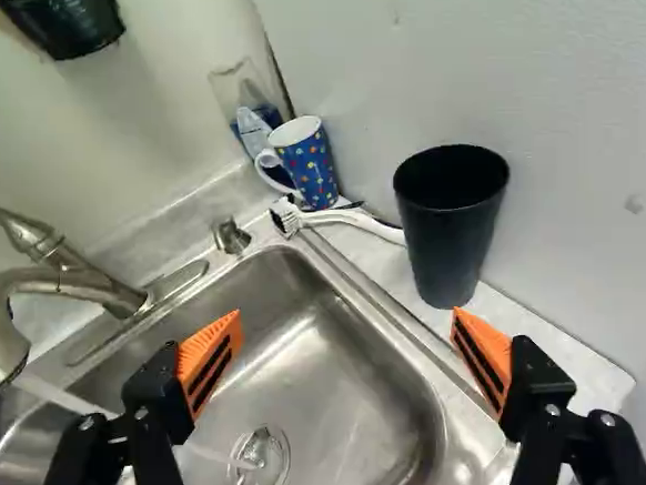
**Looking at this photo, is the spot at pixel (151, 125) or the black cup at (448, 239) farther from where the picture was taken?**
The spot at pixel (151, 125).

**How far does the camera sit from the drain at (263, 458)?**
0.446 m.

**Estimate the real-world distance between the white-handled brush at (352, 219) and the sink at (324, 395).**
0.326 m.

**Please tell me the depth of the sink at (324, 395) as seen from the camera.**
0.474 m.

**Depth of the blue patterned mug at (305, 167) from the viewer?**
0.437 m.

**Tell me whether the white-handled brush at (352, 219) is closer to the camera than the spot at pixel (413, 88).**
No.

